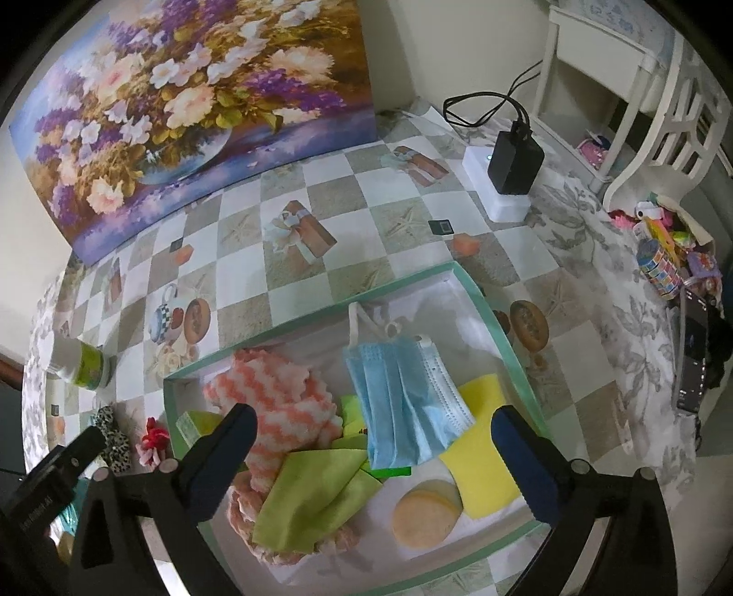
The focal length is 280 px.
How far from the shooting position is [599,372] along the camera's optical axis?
0.672 ft

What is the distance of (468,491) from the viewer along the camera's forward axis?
16.8 centimetres

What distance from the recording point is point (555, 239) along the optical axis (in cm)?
27.2

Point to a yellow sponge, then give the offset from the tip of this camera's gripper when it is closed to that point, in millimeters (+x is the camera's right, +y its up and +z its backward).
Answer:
(486, 463), offset (79, -61, -38)

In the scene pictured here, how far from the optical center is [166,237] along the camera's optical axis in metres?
0.317

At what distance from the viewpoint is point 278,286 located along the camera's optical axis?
0.267 metres

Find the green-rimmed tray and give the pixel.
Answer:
(321,306)

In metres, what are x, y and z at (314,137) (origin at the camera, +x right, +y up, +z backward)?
(-0.079, 0.259, -0.325)

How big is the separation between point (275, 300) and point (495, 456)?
0.234 m

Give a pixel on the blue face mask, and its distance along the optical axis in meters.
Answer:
(403, 404), 0.169 meters

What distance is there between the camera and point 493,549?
146mm

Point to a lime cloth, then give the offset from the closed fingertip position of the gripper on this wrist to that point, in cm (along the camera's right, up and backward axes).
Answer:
[312,495], offset (-3.9, -7.5, -2.5)

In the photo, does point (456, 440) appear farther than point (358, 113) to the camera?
No

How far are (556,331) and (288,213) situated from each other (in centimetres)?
31.5

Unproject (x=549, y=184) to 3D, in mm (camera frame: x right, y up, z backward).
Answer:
(254, 198, -309)

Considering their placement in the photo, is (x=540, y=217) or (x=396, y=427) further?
(x=540, y=217)

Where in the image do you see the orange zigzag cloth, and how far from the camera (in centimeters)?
(280, 404), 18.0 centimeters

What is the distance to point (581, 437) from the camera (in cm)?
19.2

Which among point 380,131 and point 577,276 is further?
point 380,131

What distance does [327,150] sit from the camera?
345mm

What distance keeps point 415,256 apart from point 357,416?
16.1 cm

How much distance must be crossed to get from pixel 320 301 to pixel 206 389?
0.129m

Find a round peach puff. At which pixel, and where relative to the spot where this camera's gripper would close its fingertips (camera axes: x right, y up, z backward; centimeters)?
(426, 514), offset (4.0, -10.5, -4.2)
